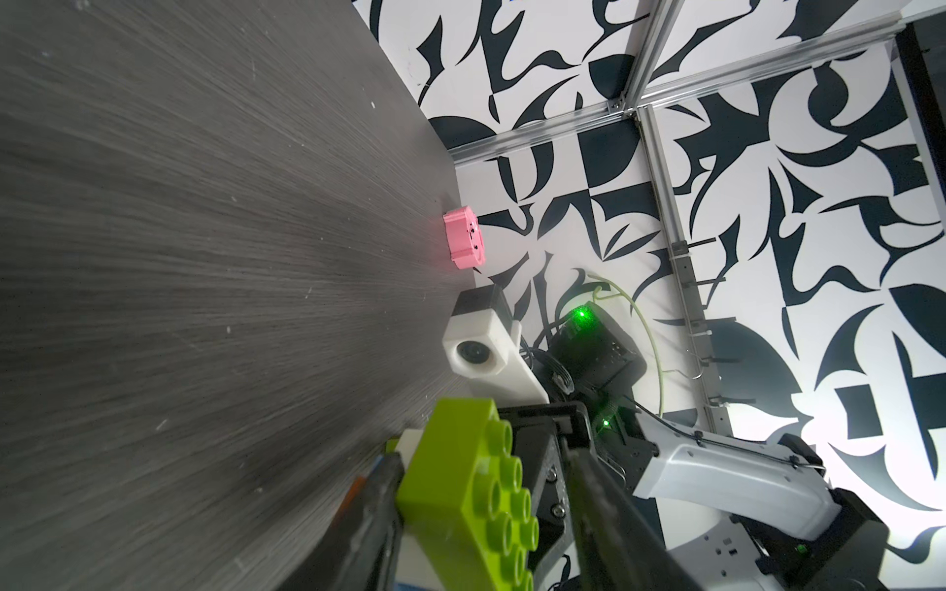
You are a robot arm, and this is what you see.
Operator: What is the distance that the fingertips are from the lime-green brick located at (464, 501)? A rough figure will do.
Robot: 2 cm
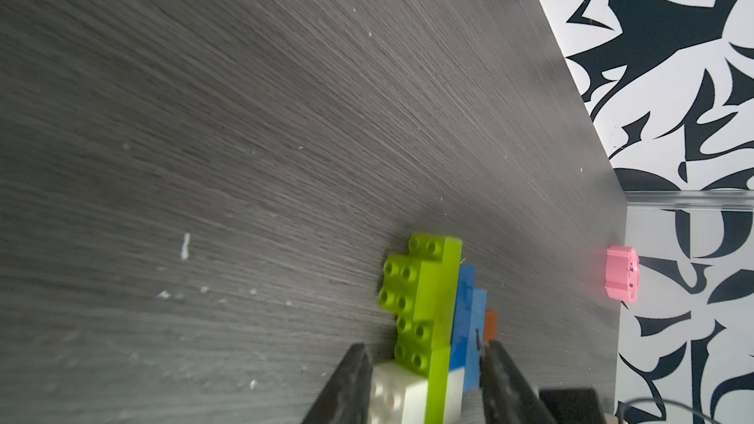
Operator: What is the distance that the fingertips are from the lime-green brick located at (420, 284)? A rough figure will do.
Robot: 9 cm
